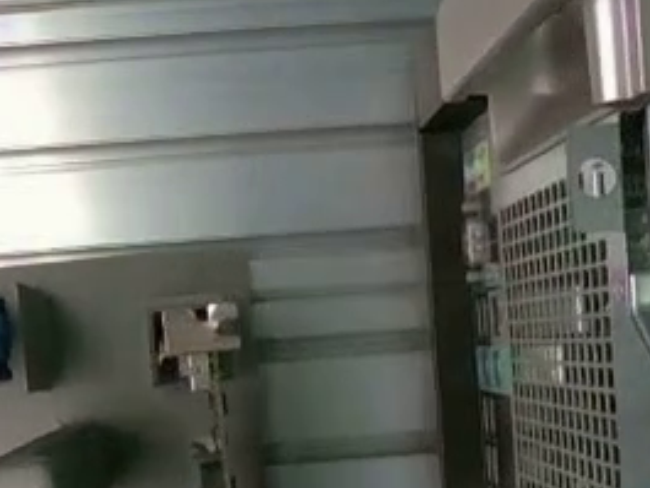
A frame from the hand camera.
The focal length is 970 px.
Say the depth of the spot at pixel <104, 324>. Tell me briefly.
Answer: From where the picture was taken, the spot at pixel <104, 324> is about 35.8 centimeters away.
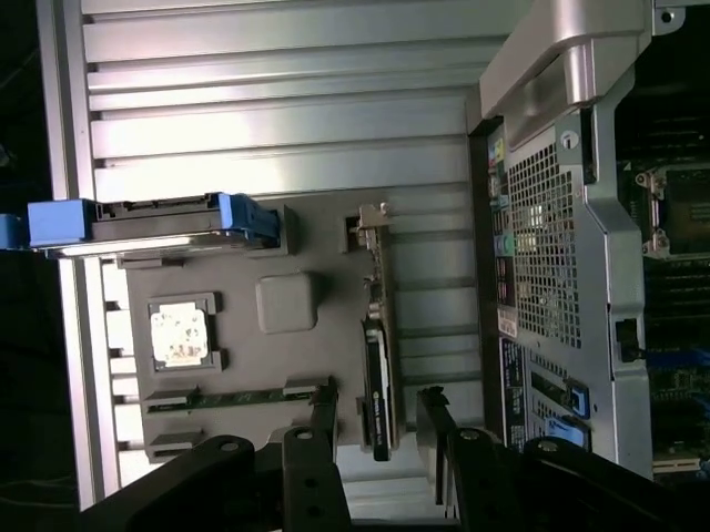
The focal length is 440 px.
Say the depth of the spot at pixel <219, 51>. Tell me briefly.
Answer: From where the picture was taken, the spot at pixel <219, 51> is about 35.9 centimeters away.
